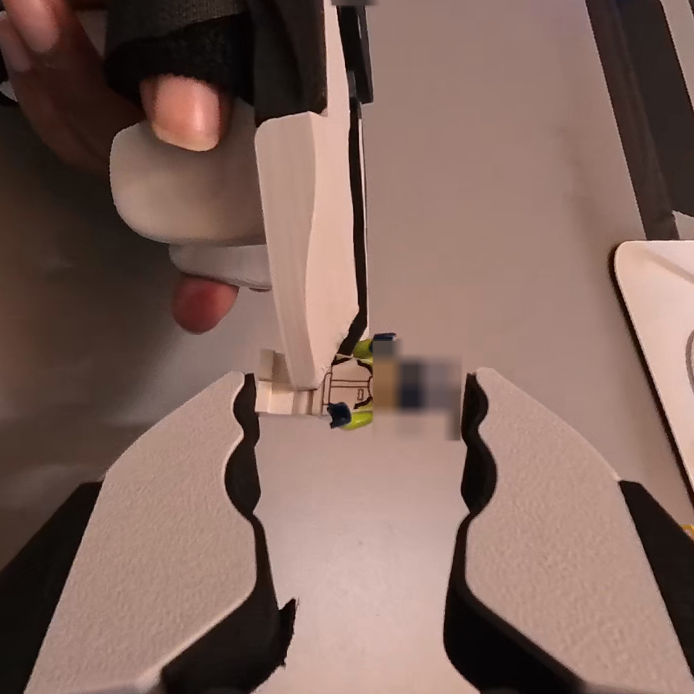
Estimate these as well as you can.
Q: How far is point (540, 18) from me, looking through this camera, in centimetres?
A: 44 cm
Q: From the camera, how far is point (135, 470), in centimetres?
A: 9 cm
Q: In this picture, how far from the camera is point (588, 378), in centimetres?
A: 32 cm
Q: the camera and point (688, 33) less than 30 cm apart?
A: nope
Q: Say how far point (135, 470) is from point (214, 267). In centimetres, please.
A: 8 cm
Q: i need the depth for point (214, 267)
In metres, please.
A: 0.16 m
